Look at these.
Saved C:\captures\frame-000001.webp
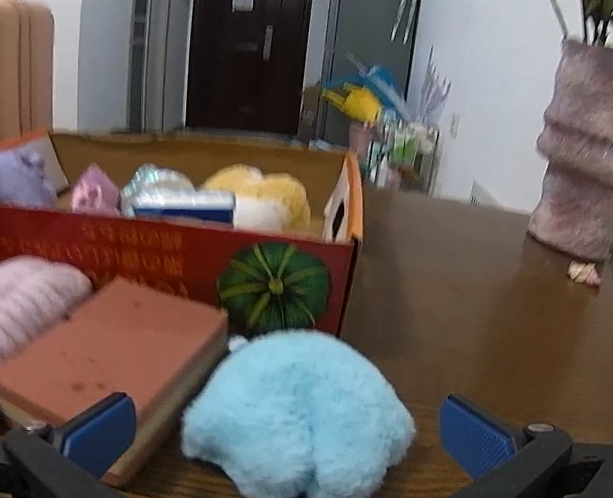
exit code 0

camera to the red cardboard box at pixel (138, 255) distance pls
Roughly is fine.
23 cm.
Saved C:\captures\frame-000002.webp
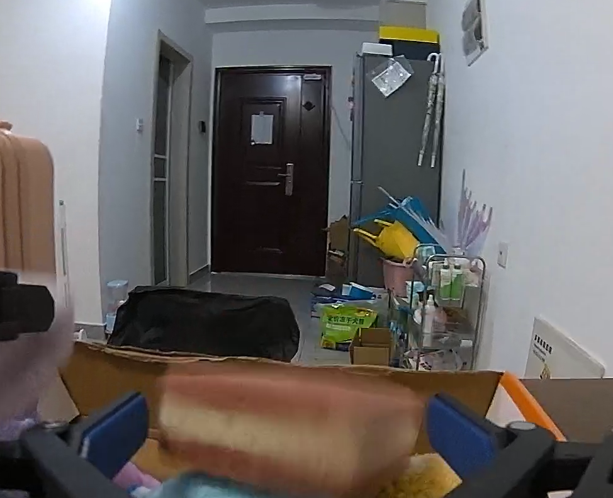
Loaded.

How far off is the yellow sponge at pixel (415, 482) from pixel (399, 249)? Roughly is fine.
227 cm.
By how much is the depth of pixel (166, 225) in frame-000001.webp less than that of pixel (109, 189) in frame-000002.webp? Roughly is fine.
236 cm.
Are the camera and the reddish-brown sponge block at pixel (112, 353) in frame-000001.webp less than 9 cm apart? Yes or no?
No.
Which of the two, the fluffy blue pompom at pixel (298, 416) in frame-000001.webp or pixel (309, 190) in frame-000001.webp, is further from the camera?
Pixel (309, 190) in frame-000001.webp.
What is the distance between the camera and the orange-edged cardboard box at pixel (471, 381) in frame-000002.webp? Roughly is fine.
27 cm.
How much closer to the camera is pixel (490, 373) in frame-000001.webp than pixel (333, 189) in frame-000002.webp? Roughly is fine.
420 cm.
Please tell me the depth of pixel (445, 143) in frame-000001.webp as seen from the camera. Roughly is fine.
185 cm.
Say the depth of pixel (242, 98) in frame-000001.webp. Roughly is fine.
449 cm.
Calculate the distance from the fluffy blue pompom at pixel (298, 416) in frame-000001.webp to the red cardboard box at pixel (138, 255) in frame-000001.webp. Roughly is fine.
12 cm.
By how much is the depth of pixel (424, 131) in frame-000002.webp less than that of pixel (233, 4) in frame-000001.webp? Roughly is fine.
139 cm.
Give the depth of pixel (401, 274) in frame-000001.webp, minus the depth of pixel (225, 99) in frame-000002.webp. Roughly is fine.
-406 cm.
